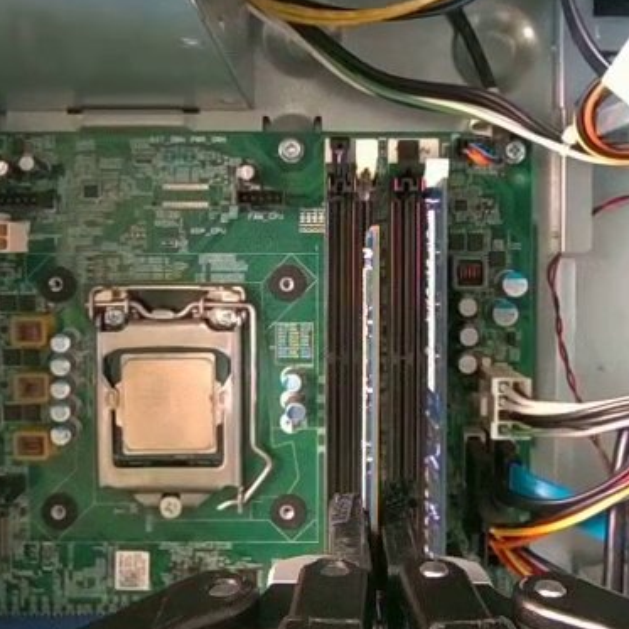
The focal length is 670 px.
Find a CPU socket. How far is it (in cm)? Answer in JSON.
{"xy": [172, 343], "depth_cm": 21.4}
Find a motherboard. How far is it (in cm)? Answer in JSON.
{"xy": [117, 351], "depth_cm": 21.3}
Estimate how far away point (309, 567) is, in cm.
10.5
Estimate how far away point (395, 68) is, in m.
0.228
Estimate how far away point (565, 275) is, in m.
0.232
